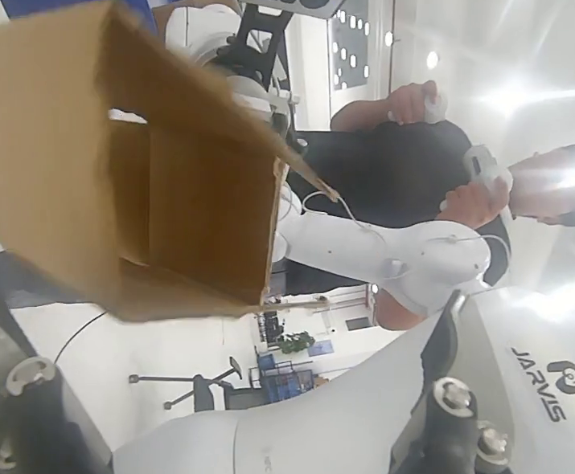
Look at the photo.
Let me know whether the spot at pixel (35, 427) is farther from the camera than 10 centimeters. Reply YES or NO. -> NO
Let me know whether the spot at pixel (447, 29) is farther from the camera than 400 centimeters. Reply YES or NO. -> YES
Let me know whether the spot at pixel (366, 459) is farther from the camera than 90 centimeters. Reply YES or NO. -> NO
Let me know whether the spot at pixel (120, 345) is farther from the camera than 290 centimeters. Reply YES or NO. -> NO
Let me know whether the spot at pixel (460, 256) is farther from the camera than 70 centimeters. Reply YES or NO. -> NO
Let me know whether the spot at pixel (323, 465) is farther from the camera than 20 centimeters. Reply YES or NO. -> YES
